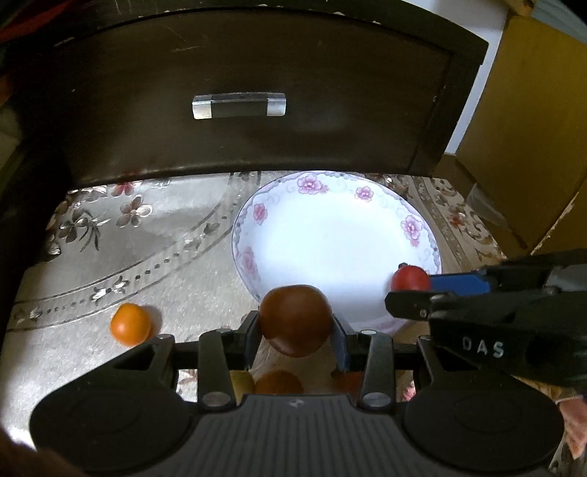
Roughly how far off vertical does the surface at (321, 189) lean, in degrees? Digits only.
47
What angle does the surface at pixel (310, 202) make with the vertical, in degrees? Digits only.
68
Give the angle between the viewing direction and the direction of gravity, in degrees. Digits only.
39
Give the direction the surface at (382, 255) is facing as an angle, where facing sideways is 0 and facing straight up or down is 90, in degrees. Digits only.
84
